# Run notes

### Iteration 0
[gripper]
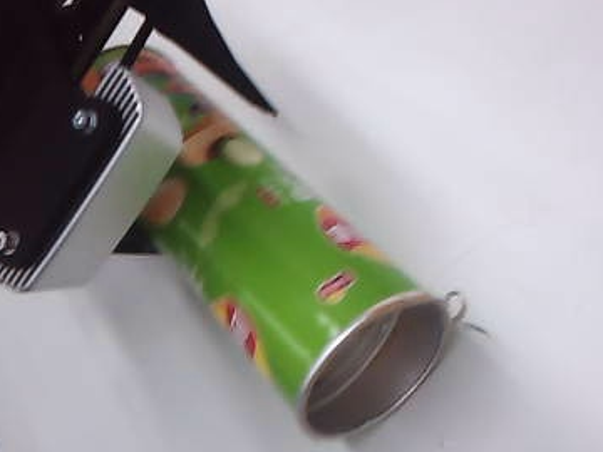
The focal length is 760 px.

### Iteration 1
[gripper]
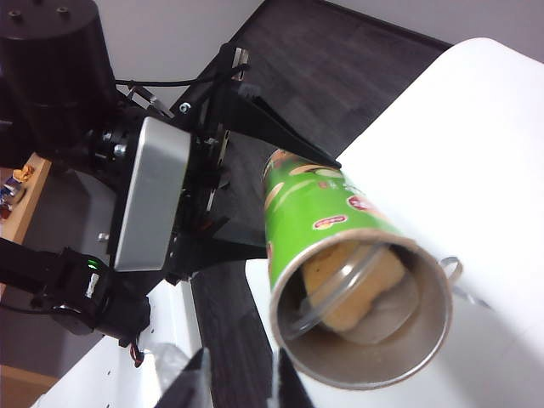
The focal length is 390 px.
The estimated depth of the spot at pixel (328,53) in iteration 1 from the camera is 2.299 m.
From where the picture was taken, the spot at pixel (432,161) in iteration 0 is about 0.359 m away.
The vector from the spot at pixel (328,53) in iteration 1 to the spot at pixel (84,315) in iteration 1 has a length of 2.152 m.
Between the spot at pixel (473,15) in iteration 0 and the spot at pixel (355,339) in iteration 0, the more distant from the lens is the spot at pixel (473,15) in iteration 0.
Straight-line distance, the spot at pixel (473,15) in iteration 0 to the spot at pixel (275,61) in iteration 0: 0.109 m.
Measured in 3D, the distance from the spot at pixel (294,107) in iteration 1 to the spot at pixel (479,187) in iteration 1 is 1.897 m.
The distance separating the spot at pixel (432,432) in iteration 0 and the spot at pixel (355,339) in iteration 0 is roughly 0.068 m.
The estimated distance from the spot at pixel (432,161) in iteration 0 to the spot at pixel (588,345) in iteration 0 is 0.111 m.
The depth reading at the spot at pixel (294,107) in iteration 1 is 2.242 m.
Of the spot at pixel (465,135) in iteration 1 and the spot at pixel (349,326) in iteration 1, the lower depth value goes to the spot at pixel (349,326) in iteration 1.
